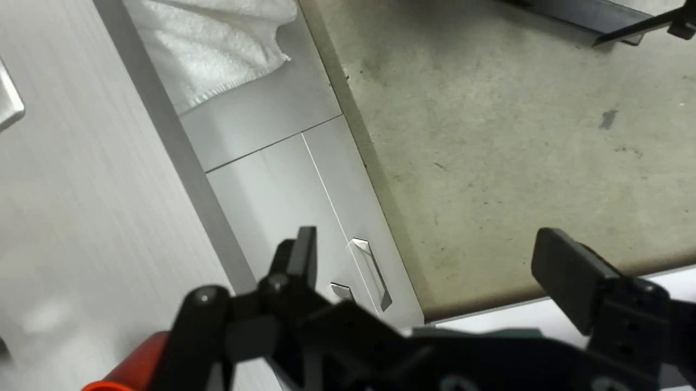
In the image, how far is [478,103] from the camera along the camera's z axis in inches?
51.77

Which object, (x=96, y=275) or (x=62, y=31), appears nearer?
(x=62, y=31)

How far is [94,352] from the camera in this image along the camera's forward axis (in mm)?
432

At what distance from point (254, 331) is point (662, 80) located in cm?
146.6

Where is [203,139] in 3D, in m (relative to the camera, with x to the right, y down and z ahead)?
(-0.186, -0.073, 0.506)

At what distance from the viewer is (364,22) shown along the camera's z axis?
1.339 meters

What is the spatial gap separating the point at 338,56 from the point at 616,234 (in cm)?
111.7

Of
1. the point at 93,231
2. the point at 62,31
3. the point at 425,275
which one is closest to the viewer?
the point at 62,31

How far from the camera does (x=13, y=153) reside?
0.380 metres

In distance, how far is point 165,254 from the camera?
0.376m

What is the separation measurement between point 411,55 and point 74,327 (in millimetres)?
1196

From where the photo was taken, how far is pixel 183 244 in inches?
14.52

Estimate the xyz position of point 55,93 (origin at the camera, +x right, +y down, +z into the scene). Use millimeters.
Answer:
(-261, -92, 354)

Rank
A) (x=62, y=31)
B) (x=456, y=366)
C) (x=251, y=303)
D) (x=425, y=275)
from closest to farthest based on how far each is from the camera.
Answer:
(x=456, y=366), (x=251, y=303), (x=62, y=31), (x=425, y=275)

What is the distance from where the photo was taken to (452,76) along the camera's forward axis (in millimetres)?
1311

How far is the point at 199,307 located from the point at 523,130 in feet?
4.492

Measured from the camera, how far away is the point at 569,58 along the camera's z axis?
3.978 ft

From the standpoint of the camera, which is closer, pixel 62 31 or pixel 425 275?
pixel 62 31

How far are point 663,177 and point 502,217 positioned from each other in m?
0.489

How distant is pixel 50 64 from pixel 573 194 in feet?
4.616

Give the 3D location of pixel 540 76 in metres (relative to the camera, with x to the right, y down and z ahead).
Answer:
(0.596, -0.377, 1.247)

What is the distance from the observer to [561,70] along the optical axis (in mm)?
1226

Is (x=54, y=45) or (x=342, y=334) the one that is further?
(x=54, y=45)
